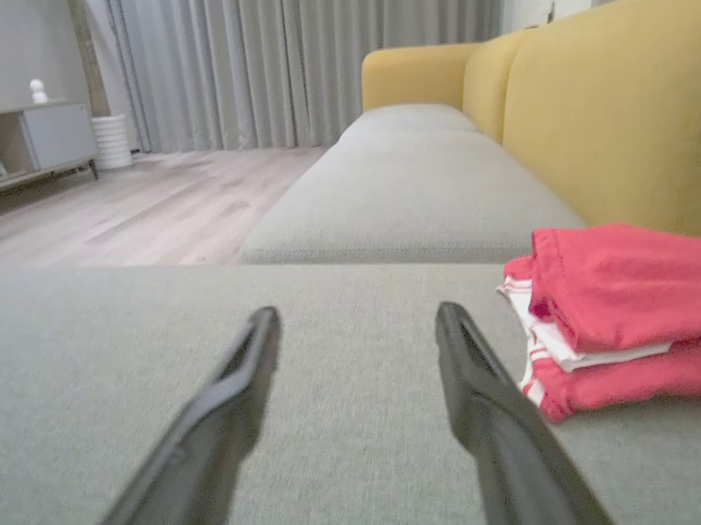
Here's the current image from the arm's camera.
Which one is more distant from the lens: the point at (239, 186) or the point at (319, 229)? point at (239, 186)
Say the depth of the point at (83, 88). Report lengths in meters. 3.16
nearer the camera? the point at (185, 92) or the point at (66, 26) point at (66, 26)
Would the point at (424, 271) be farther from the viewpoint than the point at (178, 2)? no
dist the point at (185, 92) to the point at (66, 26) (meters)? 0.88
